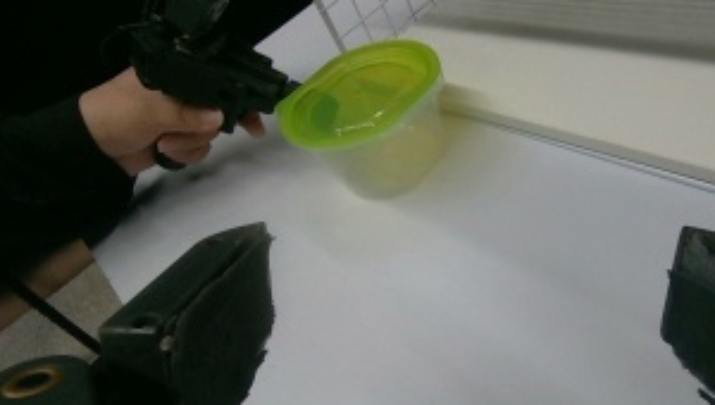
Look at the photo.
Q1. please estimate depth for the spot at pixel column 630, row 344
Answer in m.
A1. 0.204 meters

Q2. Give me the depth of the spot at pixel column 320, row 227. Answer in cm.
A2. 34.7 centimeters

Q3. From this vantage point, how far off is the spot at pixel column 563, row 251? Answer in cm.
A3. 25.1 centimeters

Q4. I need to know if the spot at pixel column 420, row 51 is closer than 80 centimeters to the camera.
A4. yes

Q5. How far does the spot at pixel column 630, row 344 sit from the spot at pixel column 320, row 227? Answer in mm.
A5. 204 millimeters

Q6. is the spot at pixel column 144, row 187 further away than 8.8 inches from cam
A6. yes

